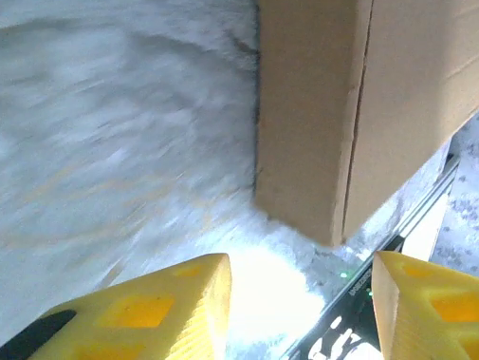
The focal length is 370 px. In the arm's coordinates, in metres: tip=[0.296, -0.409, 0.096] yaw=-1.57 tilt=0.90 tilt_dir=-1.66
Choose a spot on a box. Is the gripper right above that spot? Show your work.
Box: at (395, 47)
Where the gripper would land: (131, 161)
Offset right in the image ≈ 0.095 m
Offset up in the image ≈ 0.031 m
Image right, in the arm's axes = (cos(yaw), sin(yaw)) = (cos(-1.57), sin(-1.57)) = (0.001, -1.000)
Image up, in the arm's axes = (-sin(yaw), cos(yaw)) = (1.000, 0.001)
Move = offset right × image right + offset up × image up = 0.095 × (0.001, -1.000) + 0.031 × (1.000, 0.001) = (0.031, -0.095) m
Goal = tip + move = (0.296, -0.409) + (0.031, -0.095) = (0.327, -0.504) m
Length of the move = √(0.031² + (-0.095)²) = 0.100 m
Lined up (within 0.02 m)? 0.100 ≥ 0.02, so no
